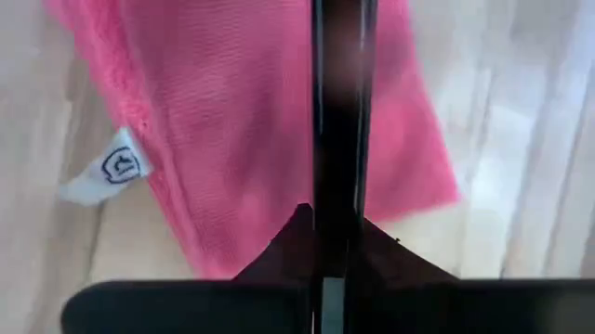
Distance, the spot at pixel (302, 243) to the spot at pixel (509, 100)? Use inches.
9.1 inches.
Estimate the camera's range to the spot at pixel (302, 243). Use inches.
3.0 inches.
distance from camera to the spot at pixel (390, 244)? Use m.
0.075 metres.
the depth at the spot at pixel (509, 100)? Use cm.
22.7 centimetres.
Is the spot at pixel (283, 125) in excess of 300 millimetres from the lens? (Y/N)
N.
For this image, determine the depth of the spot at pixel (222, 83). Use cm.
14.0 centimetres.
